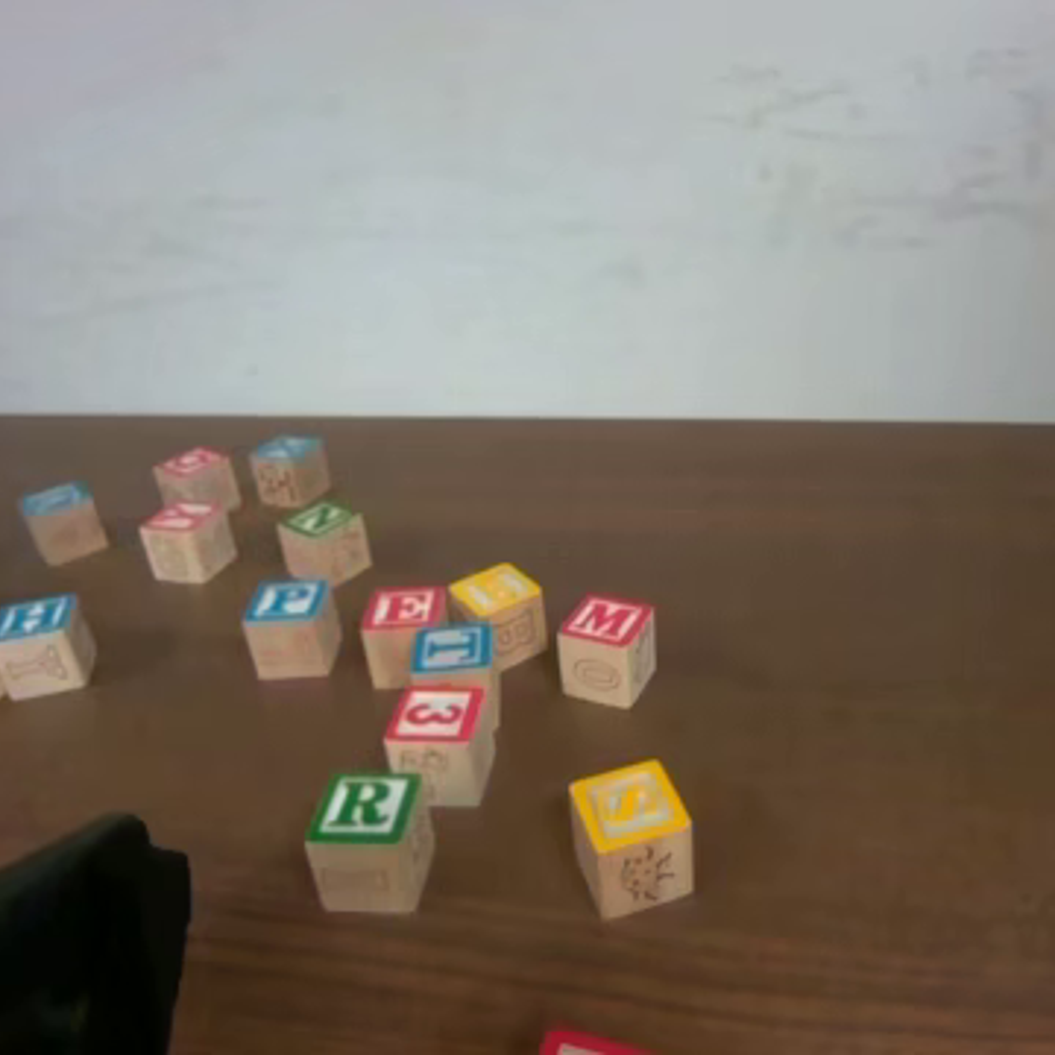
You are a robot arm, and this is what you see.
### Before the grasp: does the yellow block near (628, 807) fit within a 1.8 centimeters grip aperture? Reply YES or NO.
NO

